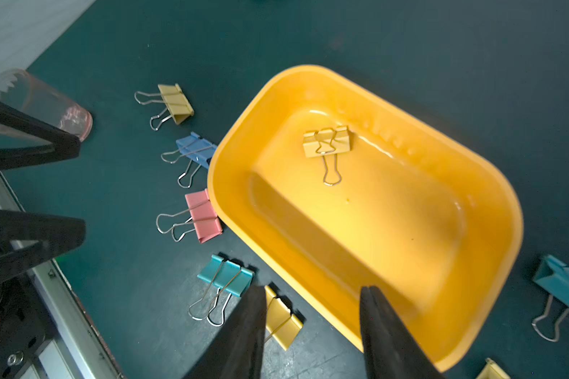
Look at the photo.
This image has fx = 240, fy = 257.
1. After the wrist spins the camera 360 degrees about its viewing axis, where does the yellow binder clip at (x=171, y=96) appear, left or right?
Left
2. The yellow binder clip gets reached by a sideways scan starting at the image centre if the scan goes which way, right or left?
Left
